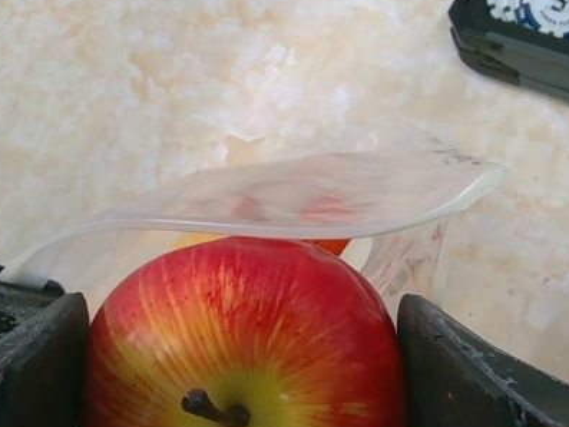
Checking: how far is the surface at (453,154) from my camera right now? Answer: 14.9 inches.
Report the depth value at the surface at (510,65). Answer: 14.3 inches.
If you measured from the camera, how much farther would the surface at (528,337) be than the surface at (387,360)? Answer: 8.6 inches.
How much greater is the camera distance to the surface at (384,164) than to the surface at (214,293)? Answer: 10.6 inches.
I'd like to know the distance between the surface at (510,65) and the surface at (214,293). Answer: 11.7 inches.
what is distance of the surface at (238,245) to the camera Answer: 5.2 inches.
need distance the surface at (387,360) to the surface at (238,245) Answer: 1.5 inches.
